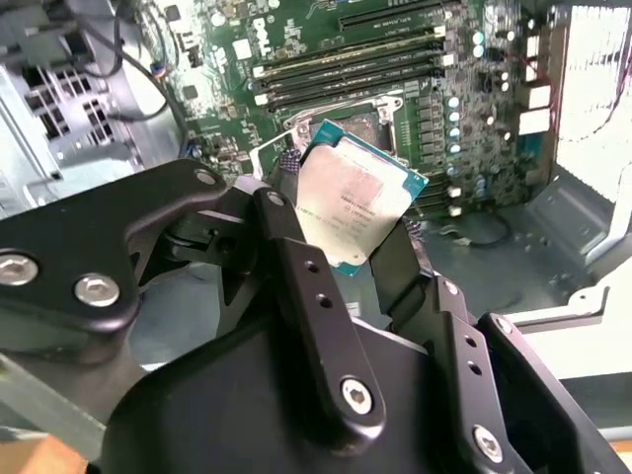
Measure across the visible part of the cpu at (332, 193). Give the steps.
True size ~ 4.2 cm
Endpoints: (298, 172), (391, 229)
Apparent size = sqrt((391 - 298)**2 + (229 - 172)**2) = 109 px
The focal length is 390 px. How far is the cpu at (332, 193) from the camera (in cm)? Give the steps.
Distance from the camera = focal length * true size / apparent size = 390 * 4.2 / 109 = 15.0 cm
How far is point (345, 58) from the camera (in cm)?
31.1
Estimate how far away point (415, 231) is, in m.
0.147
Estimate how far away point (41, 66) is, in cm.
25.0
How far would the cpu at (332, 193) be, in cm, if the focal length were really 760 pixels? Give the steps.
Distance from the camera = focal length * true size / apparent size = 760 * 4.2 / 109 = 29.3 cm
